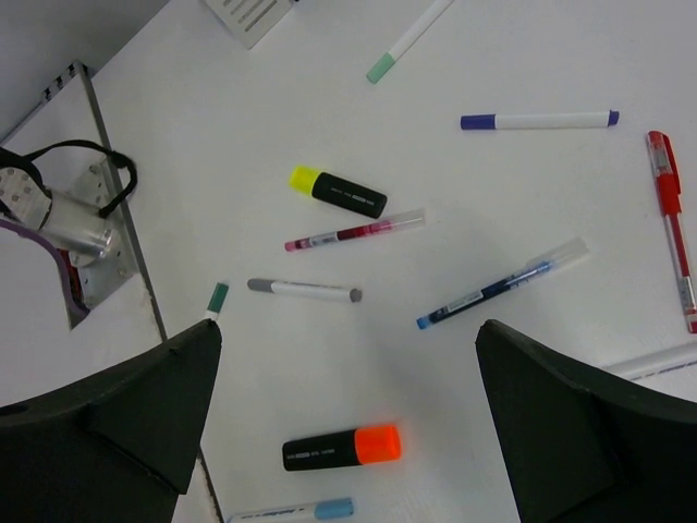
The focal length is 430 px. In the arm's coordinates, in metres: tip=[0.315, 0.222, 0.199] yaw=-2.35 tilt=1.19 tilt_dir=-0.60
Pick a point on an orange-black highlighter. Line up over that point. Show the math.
Orange-black highlighter: at (366, 446)
Where the gripper would land: (462, 366)
Error right in the picture: about -0.077 m
Error up in the picture: about -0.058 m
Picture right, in the arm's axes = (cos(yaw), sin(yaw)) = (cos(-2.35), sin(-2.35)) = (-0.703, -0.711)
Picture up, in the arm's axes = (-sin(yaw), cos(yaw)) = (0.711, -0.703)
Move = error right * picture right + error up * picture up = -0.077 * (-0.703, -0.711) + (-0.058) * (0.711, -0.703) = (0.013, 0.096) m
Target = tip + move = (0.315, 0.222) + (0.013, 0.096) = (0.328, 0.318) m
Distance to move = sqrt(0.013^2 + 0.096^2) = 0.097 m
Lined up before the move (within 0.02 m)? 0.097 >= 0.02, so no
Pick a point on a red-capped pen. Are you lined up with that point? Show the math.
Red-capped pen: at (661, 155)
Where the gripper would land: (462, 366)
Error right in the picture: about 0.158 m
Error up in the picture: about 0.143 m
Picture right, in the arm's axes = (cos(yaw), sin(yaw)) = (cos(-2.35), sin(-2.35)) = (-0.703, -0.711)
Picture up, in the arm's axes = (-sin(yaw), cos(yaw)) = (0.711, -0.703)
Move = error right * picture right + error up * picture up = 0.158 * (-0.703, -0.711) + 0.143 * (0.711, -0.703) = (-0.009, -0.213) m
Target = tip + move = (0.315, 0.222) + (-0.009, -0.213) = (0.306, 0.009) m
Distance to move = sqrt((-0.009)^2 + (-0.213)^2) = 0.213 m
Lined up (within 0.02 m)? 0.213 >= 0.02, so no
